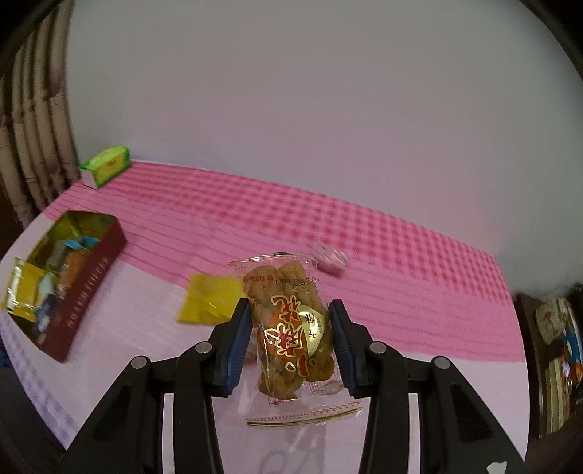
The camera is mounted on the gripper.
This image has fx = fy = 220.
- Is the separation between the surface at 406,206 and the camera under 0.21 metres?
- nope
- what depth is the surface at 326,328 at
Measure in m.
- 0.102 metres
